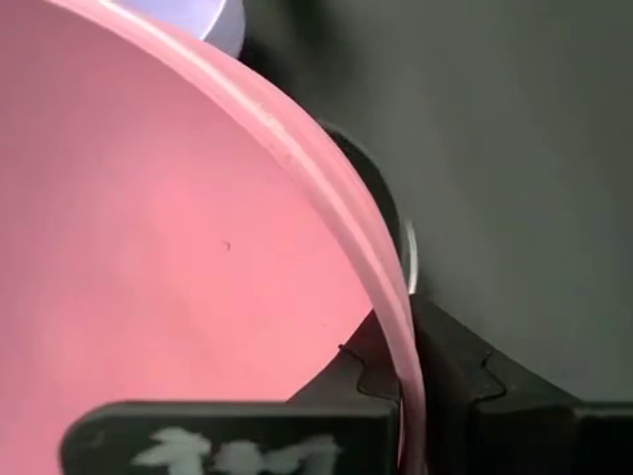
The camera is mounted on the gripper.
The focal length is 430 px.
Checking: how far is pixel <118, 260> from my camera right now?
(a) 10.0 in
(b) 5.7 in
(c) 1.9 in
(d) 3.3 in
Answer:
b
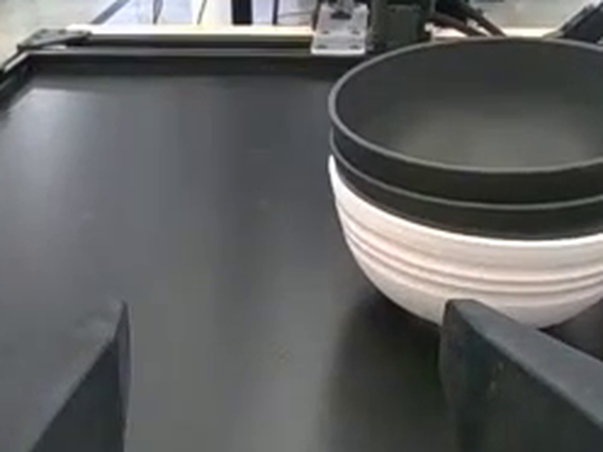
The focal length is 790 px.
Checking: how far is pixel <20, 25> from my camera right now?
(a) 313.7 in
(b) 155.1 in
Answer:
b
